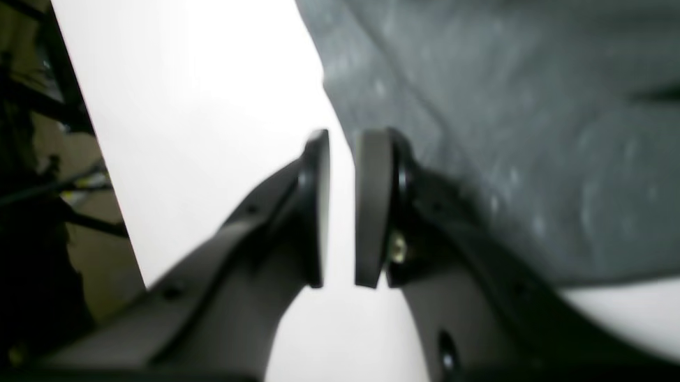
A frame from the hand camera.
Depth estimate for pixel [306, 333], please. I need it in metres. about 0.203 m
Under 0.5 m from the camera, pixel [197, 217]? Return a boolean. true
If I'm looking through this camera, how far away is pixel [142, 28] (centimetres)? about 24.1 cm
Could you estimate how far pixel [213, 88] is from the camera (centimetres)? about 20.7 cm
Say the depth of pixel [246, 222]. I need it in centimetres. about 8.1 cm
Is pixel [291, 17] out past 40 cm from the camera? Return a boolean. false
